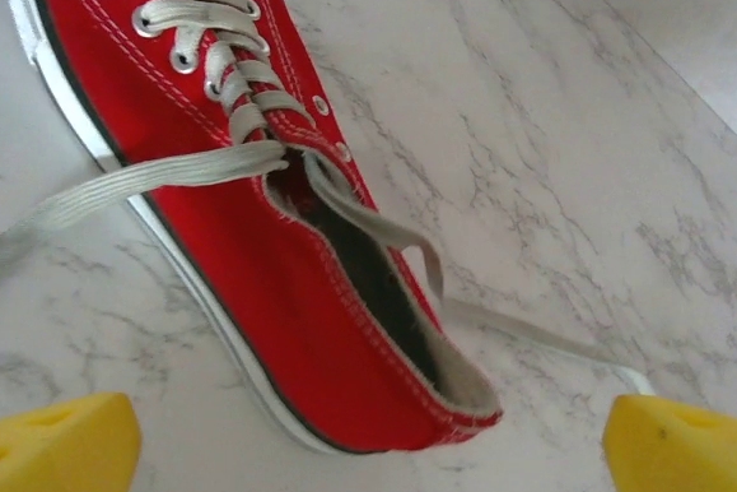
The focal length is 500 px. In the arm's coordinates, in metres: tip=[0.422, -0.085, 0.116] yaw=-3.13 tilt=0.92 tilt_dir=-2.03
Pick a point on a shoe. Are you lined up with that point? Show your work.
Shoe: at (176, 68)
Where the gripper would land if it went straight down: (225, 410)
Gap right in the picture: about -0.036 m
Gap up in the picture: about 0.107 m
Picture right, in the arm's axes = (cos(yaw), sin(yaw)) = (cos(-3.13), sin(-3.13)) = (-1.000, -0.012)
Picture up, in the arm's axes = (-sin(yaw), cos(yaw)) = (0.012, -1.000)
Move = gap right * picture right + gap up * picture up = -0.036 * (-1.000, -0.012) + 0.107 * (0.012, -1.000) = (0.037, -0.107) m
Target = tip + move = (0.422, -0.085) + (0.037, -0.107) = (0.459, -0.192) m
Distance to move = sqrt(0.037^2 + (-0.107)^2) = 0.113 m
Lined up (within 0.02 m)? 0.113 >= 0.02, so no
